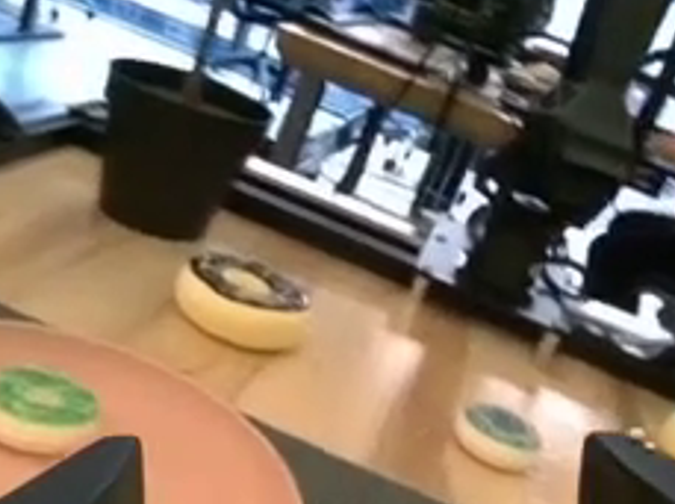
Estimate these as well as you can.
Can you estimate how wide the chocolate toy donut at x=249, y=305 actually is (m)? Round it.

0.08

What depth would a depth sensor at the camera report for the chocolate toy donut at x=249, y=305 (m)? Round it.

0.54

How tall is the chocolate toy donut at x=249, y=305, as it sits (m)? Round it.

0.03

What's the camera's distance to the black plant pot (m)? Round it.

0.64

